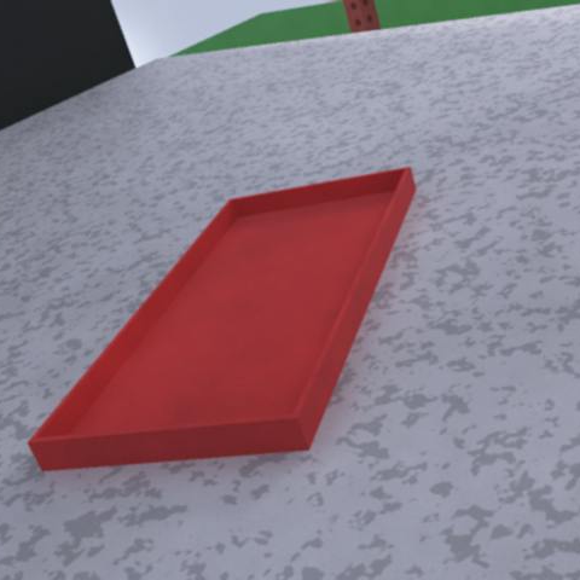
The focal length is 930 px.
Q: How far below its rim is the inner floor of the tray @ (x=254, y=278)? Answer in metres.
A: 0.008
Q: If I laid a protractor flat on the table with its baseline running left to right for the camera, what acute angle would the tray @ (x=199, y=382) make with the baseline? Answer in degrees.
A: 73
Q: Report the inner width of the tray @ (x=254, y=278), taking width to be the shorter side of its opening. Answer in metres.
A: 0.074
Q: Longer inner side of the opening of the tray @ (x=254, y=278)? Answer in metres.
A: 0.157
